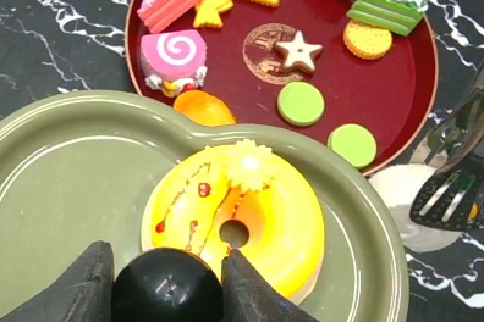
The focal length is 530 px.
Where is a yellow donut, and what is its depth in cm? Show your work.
Pixel: (234, 181)
Endpoints: (160, 181), (323, 239)
Apparent size = √((323 - 160)² + (239 - 181)²) = 173 px
Physical size ≈ 6.1 cm
Distance = focal length × physical size / apparent size = 530 × 6.1 / 173 = 18.7 cm
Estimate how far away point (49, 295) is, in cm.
10.5
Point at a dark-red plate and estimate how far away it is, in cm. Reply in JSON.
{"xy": [378, 92], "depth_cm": 51.7}
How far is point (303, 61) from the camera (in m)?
0.510
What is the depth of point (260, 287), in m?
0.110
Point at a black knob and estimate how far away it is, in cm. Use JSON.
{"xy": [165, 301], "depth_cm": 12.5}
